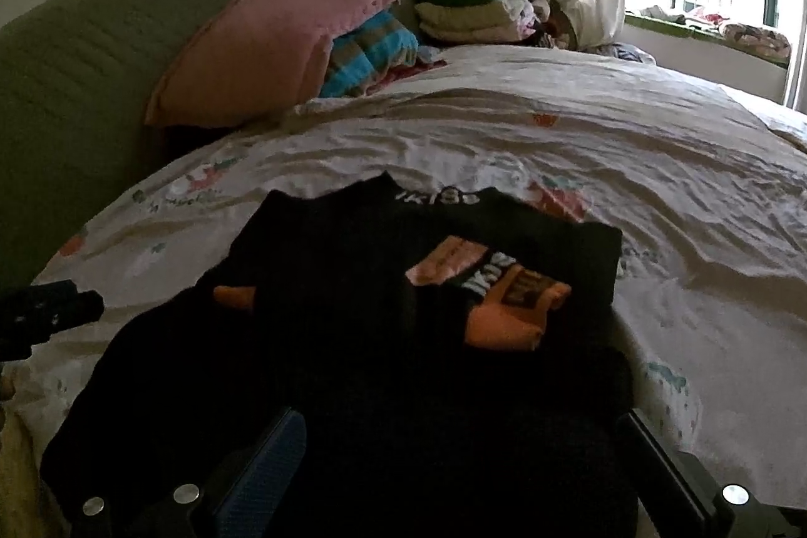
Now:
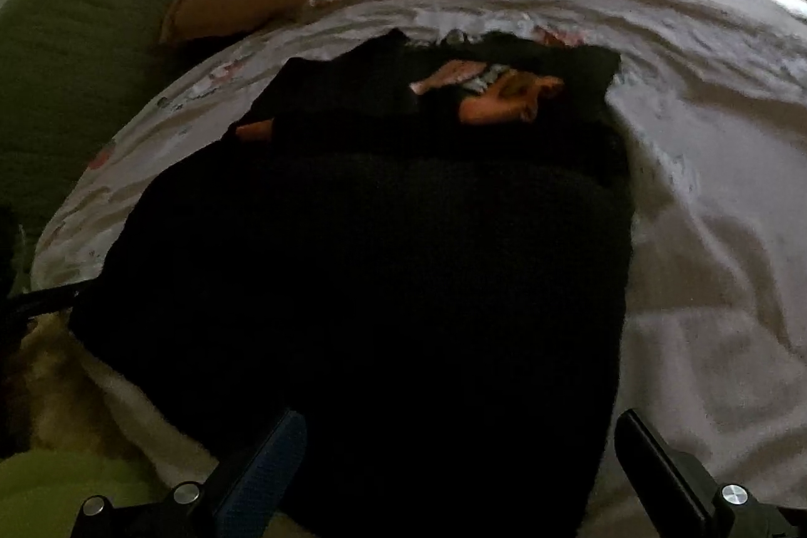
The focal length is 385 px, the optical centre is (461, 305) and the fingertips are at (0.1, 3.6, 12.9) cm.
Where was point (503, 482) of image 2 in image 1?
out of view
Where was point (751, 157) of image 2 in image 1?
[747, 364]
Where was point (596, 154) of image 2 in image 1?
[605, 393]
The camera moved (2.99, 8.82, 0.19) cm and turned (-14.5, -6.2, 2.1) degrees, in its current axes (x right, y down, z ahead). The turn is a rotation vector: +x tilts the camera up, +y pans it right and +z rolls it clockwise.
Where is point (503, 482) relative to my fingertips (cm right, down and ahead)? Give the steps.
Match in image 1: out of view, so can't triangulate
Depth ≈ 12.1 cm
Right of the camera ≈ 1.4 cm
Down from the camera ≈ 6.1 cm
Offset = (right, down, depth) - fingertips = (1.4, 6.1, 12.1) - (0.1, 3.6, 12.9) = (1.3, 2.5, -0.8) cm
If I closed now, would that point be between the fingertips? no
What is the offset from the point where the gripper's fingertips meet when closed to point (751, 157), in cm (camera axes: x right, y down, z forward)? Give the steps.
Match in image 1: (747, 364)
Lens distortion: too large to triangulate
Depth ≈ 20.8 cm
Right of the camera ≈ 21.4 cm
Down from the camera ≈ -10.9 cm
Offset = (right, down, depth) - fingertips = (21.4, -10.9, 20.8) - (0.1, 3.6, 12.9) = (21.3, -14.5, 7.9) cm
If I closed now, would that point be between the fingertips? no
